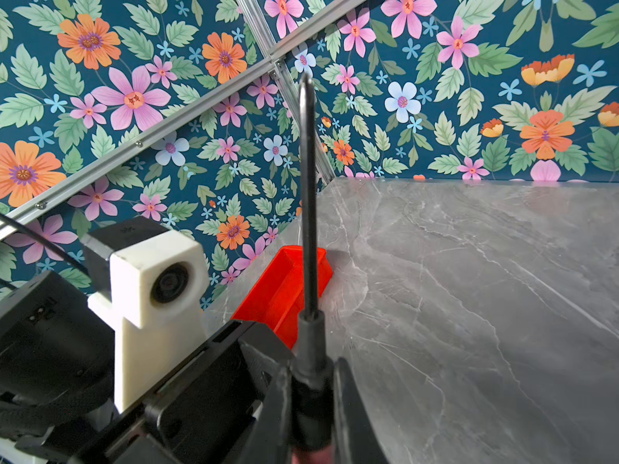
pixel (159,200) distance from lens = 66.6 cm
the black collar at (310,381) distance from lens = 8.0 cm
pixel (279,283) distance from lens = 60.1 cm
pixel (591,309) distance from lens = 31.7 cm
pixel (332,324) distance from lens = 46.9 cm
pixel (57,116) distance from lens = 51.8 cm
